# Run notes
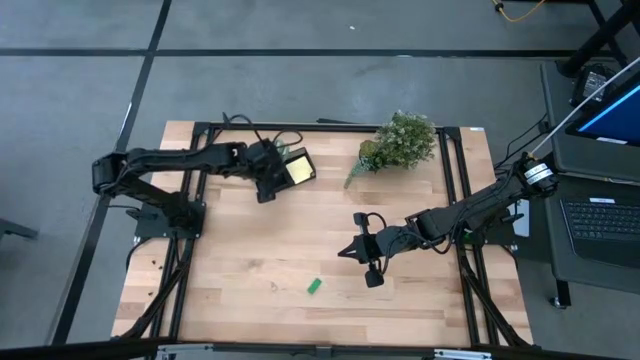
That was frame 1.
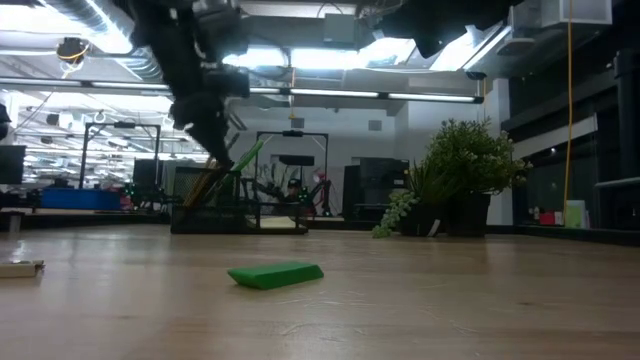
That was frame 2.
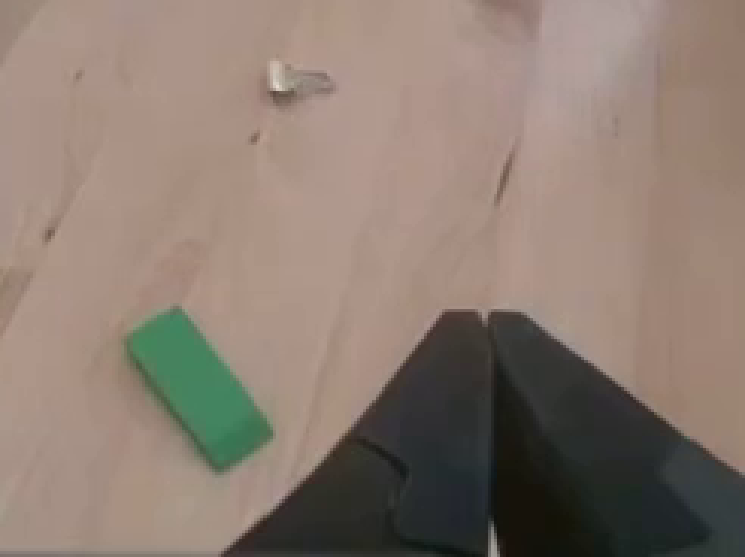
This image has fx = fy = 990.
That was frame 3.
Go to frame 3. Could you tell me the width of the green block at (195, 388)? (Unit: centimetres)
about 2.1 centimetres
